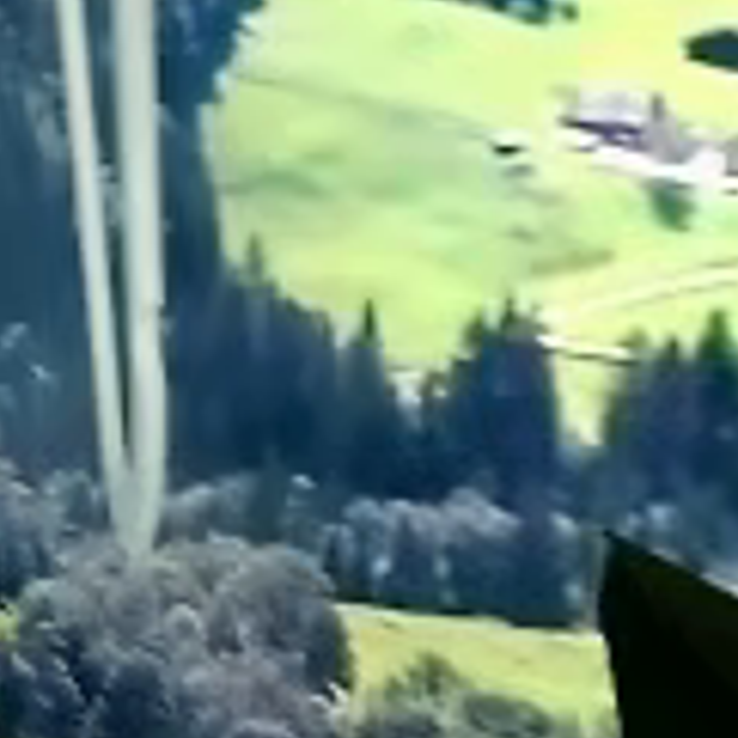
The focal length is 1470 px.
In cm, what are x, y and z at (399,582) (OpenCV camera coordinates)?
(0.6, 4.3, 29.6)

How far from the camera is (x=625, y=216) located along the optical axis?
0.270 metres

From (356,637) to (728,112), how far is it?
4.94 inches

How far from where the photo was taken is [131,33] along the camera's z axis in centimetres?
30.0

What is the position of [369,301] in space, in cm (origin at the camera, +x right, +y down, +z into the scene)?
(0.0, -1.3, 29.0)

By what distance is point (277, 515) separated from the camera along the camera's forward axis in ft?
0.996

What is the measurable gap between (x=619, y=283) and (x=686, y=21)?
0.156ft

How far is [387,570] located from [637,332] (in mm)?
70

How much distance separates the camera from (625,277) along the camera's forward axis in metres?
0.272

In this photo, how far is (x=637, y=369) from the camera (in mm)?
273

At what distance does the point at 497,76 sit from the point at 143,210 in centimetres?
8.0

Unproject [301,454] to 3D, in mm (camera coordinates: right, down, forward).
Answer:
(-14, 17, 300)

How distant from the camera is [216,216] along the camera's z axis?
0.299 metres

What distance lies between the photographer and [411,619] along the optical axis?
29.6 centimetres

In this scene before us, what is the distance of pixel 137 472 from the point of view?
314 mm

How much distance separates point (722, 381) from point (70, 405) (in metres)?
0.138

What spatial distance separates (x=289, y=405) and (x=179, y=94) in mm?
68

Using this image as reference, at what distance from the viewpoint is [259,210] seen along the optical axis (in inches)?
11.63
